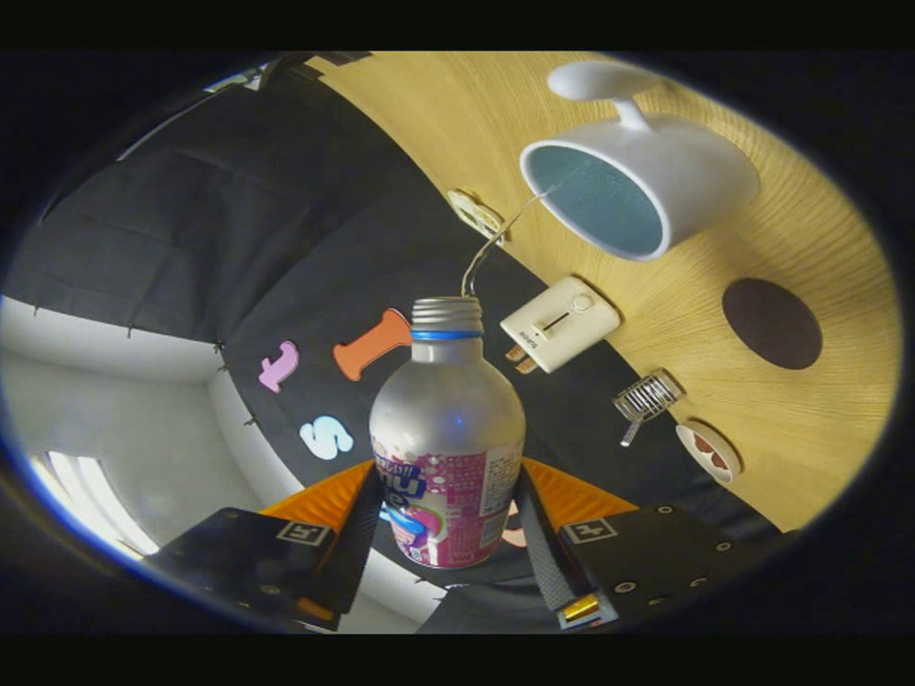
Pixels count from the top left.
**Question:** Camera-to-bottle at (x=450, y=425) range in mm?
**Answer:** 100

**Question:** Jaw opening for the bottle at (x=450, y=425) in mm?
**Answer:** 58

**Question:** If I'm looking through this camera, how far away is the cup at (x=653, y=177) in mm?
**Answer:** 61

